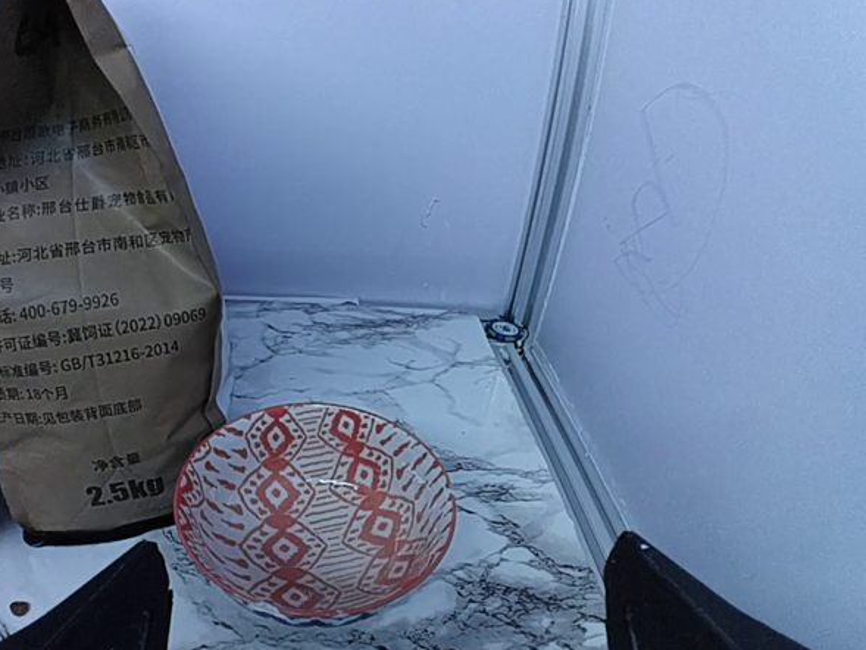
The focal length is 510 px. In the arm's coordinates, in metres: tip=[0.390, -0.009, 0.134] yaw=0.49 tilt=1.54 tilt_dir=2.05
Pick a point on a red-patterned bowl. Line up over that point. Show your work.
Red-patterned bowl: at (318, 513)
Where the gripper would land: below the picture
Gap right in the picture ≈ -0.023 m
Gap up in the picture ≈ 0.113 m
Picture right, in the arm's axes = (cos(yaw), sin(yaw)) = (cos(0.49), sin(0.49)) = (0.882, 0.471)
Picture up, in the arm's axes = (-sin(yaw), cos(yaw)) = (-0.471, 0.882)
Move = gap right × picture right + gap up × picture up = -0.023 × (0.882, 0.471) + 0.113 × (-0.471, 0.882) = (-0.074, 0.089) m
Goal = tip + move = (0.390, -0.009) + (-0.074, 0.089) = (0.316, 0.080) m
Distance to move = √((-0.074)² + 0.089²) = 0.116 m
Lined up already (within 0.02 m)? 0.116 ≥ 0.02, so no
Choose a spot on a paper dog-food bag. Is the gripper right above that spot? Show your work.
Paper dog-food bag: at (74, 280)
Where the gripper would land: below the picture
Gap right in the picture ≈ -0.120 m
Gap up in the picture ≈ 0.098 m
Picture right, in the arm's axes = (cos(yaw), sin(yaw)) = (cos(0.49), sin(0.49)) = (0.882, 0.471)
Picture up, in the arm's axes = (-sin(yaw), cos(yaw)) = (-0.471, 0.882)
Move = gap right × picture right + gap up × picture up = -0.120 × (0.882, 0.471) + 0.098 × (-0.471, 0.882) = (-0.152, 0.030) m
Goal = tip + move = (0.390, -0.009) + (-0.152, 0.030) = (0.238, 0.021) m
Distance to move = √((-0.152)² + 0.030²) = 0.155 m
Lined up (within 0.02 m)? 0.155 ≥ 0.02, so no
